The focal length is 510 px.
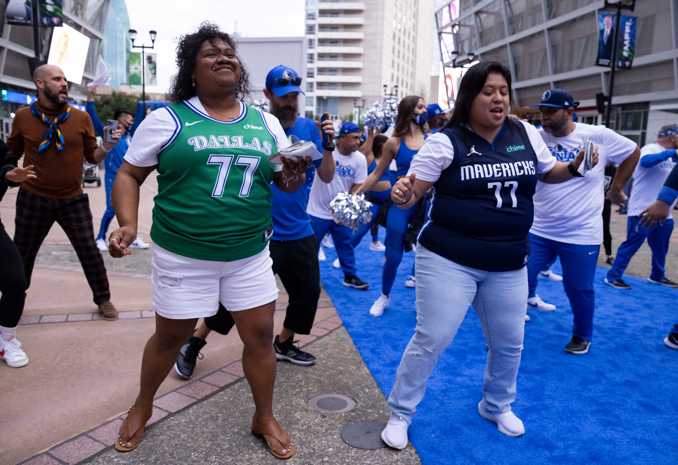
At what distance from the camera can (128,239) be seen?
7.55 feet

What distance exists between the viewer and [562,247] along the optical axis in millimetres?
4312

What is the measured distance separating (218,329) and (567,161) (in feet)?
10.2

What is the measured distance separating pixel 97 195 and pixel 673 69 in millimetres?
24874

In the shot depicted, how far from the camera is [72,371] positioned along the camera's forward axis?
3.72m

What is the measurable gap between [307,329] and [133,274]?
3.70 m

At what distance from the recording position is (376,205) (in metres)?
7.76

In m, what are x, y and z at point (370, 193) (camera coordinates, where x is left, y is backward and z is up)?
(-0.39, -6.33, 0.49)

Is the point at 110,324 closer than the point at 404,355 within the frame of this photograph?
No

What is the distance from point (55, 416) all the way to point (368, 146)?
615 cm

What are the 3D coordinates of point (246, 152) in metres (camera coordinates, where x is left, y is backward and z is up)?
(0.46, -2.52, 0.39)

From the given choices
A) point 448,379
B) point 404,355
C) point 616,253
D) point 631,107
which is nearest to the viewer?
point 404,355

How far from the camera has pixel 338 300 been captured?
5.93 metres

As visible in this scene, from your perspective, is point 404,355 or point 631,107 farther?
point 631,107

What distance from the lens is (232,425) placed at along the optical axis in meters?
3.03

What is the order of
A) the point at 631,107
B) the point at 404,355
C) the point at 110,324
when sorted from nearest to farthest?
the point at 404,355
the point at 110,324
the point at 631,107

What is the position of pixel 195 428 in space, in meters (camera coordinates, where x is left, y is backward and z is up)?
(0.84, -2.97, -1.14)

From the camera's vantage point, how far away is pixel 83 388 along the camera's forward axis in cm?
347

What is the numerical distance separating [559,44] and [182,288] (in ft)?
116

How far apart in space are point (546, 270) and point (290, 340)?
4.51 m

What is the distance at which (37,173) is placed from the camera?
4.34m

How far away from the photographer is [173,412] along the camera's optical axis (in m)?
3.14

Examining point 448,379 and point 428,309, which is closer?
point 428,309
